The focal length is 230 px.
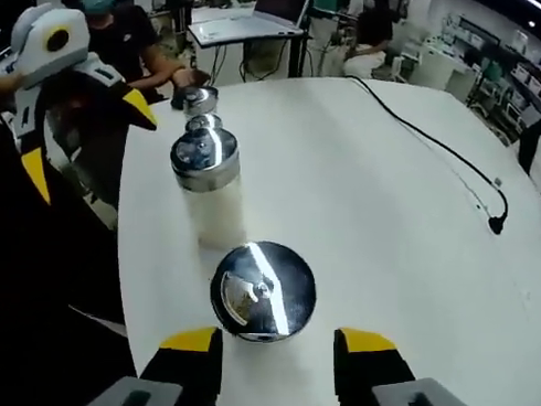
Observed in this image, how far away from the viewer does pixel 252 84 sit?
0.501 m

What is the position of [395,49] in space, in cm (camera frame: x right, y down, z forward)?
(117.5, -153.5, 164.3)

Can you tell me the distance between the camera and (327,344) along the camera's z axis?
189mm

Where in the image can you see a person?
[115,40]

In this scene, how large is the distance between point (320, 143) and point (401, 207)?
0.537 feet

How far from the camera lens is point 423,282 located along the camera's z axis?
22.8 centimetres

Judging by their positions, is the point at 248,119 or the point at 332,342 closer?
the point at 332,342

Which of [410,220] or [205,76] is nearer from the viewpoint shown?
[410,220]

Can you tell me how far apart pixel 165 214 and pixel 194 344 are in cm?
22.4

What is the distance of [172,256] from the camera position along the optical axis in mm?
239

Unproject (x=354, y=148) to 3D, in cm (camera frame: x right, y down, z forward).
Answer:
(14.2, -9.5, 37.0)

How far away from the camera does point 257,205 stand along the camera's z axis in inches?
11.27

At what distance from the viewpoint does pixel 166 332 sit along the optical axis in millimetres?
188

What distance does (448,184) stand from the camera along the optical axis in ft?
1.118

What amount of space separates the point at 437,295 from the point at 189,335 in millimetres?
283

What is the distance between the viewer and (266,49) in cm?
191.7

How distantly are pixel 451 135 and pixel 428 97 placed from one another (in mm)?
246

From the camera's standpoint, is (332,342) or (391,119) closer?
(332,342)
